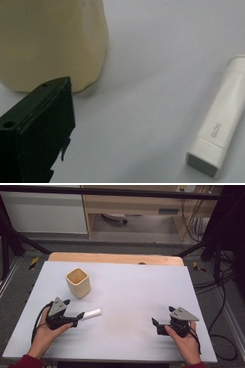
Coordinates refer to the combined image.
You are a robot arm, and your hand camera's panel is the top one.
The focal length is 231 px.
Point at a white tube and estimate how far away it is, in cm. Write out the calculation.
Position in the image: (226, 109)
Edge pixels: (210, 108), (239, 120)
Apparent size = √((239 − 210)² + (120 − 108)²) = 31 px
True size ≈ 1.9 cm
Depth = focal length × true size / apparent size = 231 × 1.9 / 31 = 14.2 cm
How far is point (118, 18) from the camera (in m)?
0.263
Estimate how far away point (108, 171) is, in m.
0.144
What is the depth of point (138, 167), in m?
0.145
